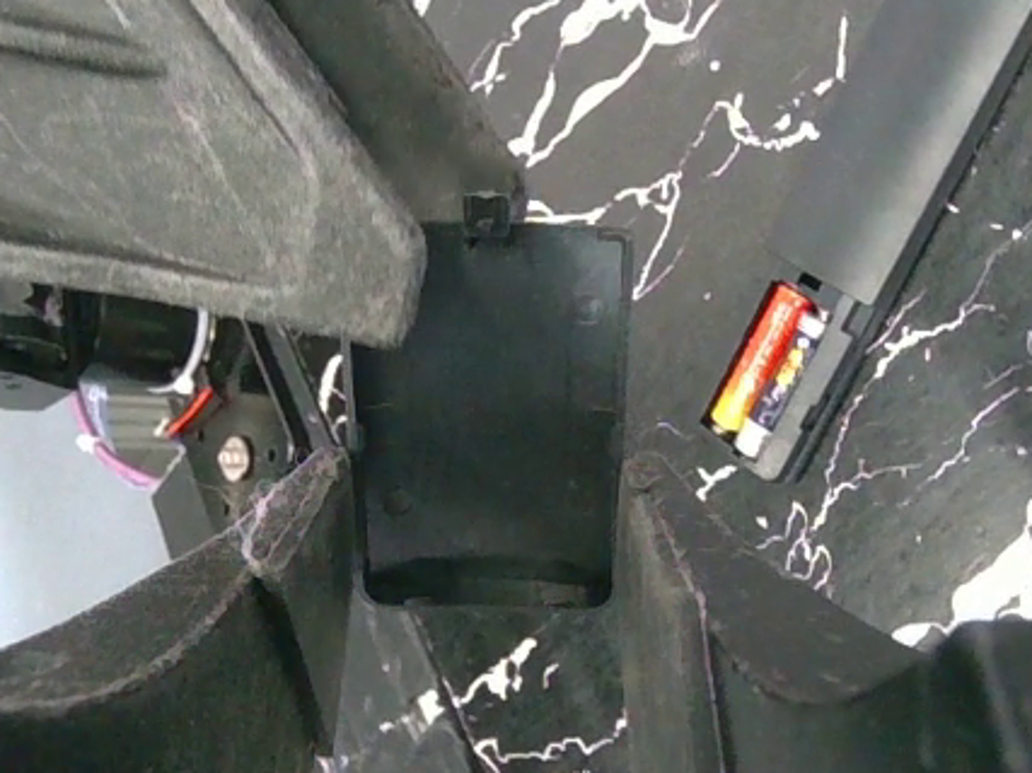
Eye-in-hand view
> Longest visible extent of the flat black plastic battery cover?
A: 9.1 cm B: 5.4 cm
B
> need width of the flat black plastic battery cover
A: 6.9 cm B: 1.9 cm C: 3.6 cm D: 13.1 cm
C
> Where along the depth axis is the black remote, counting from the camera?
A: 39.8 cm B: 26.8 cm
B
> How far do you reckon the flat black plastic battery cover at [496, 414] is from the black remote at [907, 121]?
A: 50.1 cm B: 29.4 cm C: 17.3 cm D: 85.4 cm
C
